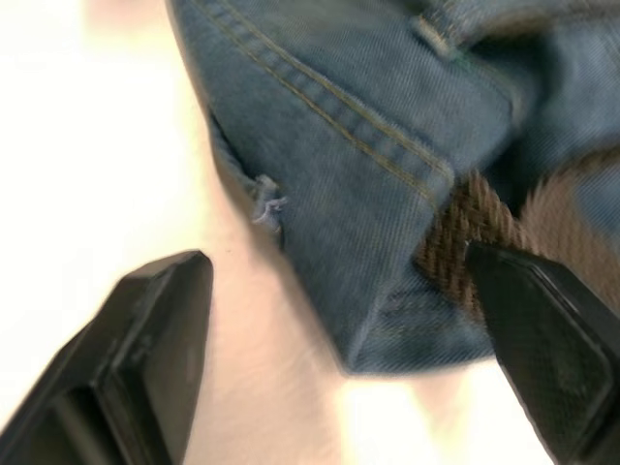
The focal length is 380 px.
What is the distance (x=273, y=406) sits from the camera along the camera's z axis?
0.102 metres

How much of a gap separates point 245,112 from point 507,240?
0.085 meters

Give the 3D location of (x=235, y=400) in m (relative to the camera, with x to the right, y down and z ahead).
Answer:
(-0.020, 0.047, 0.102)

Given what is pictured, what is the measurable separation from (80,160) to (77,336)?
0.095 meters

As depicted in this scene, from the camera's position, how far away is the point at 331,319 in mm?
100

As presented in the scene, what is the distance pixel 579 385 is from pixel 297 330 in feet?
0.219

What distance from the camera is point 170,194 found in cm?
12.6

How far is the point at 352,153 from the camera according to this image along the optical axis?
9.5 cm

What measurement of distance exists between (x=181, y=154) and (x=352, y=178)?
6.9cm

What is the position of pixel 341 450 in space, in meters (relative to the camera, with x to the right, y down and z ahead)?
(0.008, 0.059, 0.098)

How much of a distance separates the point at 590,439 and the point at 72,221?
0.472 feet

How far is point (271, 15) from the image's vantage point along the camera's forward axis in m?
0.133

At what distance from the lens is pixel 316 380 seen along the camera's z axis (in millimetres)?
103

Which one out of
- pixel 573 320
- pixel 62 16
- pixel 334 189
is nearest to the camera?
pixel 573 320

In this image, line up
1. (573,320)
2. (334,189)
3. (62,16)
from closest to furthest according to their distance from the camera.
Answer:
(573,320)
(334,189)
(62,16)

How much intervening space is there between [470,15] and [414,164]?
0.050m

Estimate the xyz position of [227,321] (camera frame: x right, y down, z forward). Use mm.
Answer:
(-24, 27, 110)

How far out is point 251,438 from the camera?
0.325ft

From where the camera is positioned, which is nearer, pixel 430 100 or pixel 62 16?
pixel 430 100

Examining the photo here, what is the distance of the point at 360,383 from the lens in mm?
103

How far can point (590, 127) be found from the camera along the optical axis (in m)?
0.117

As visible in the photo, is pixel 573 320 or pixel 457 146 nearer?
pixel 573 320
